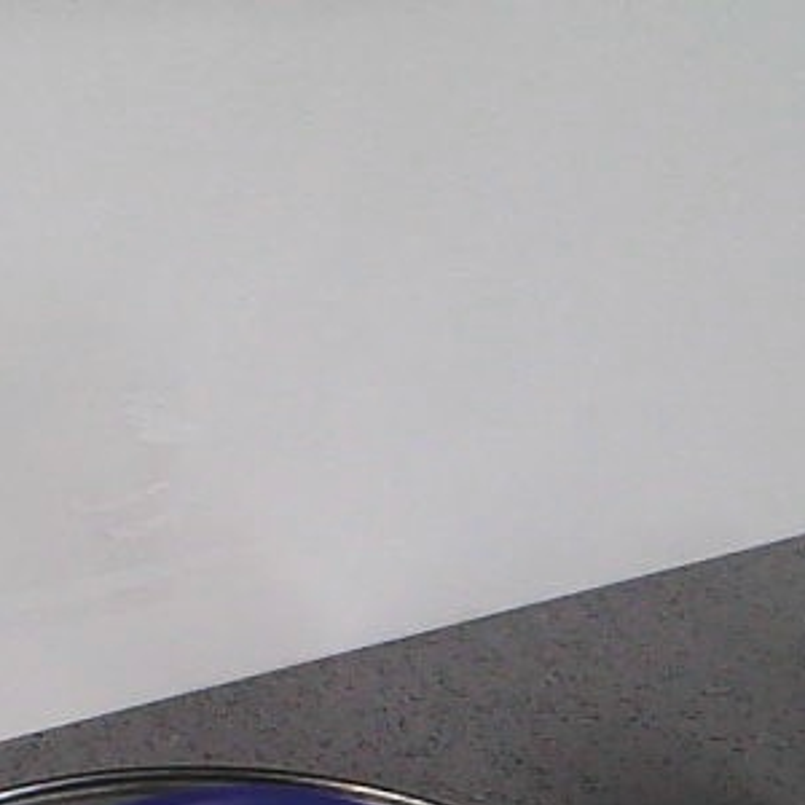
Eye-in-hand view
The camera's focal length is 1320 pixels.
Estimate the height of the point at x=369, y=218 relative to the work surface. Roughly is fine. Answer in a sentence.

Its height is 160 mm.

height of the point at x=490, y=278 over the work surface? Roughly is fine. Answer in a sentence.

Its height is 136 mm.

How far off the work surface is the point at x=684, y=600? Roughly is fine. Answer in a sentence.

Its height is 0 mm.

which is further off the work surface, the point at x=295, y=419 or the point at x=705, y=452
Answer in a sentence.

It's the point at x=295, y=419.

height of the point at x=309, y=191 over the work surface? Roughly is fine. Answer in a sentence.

Its height is 170 mm.

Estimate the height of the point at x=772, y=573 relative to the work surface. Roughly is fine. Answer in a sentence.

Its height is 0 mm.

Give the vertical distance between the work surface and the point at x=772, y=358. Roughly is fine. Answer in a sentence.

Its height is 88 mm.

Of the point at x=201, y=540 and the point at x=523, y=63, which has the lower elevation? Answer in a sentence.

It's the point at x=201, y=540.

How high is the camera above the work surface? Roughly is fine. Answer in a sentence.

It's 291 mm up.

